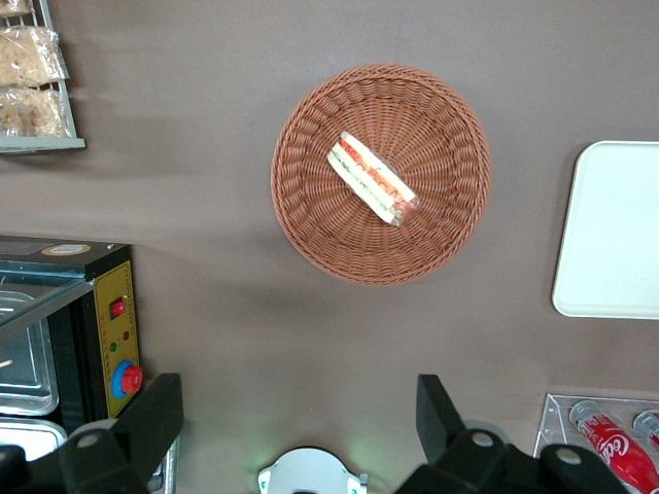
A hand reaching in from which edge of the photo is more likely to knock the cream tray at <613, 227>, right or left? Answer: Right.
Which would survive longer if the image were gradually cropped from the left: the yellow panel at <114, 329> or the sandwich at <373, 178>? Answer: The sandwich.
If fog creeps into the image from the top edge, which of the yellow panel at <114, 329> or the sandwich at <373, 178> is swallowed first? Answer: The sandwich.
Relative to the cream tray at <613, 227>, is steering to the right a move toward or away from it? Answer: Toward.
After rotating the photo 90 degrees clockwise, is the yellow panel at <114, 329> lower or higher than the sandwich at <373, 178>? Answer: Higher.
